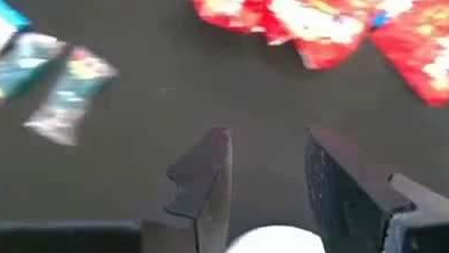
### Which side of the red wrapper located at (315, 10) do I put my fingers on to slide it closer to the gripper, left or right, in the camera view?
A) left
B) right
B

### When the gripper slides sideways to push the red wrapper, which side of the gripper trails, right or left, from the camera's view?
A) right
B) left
B

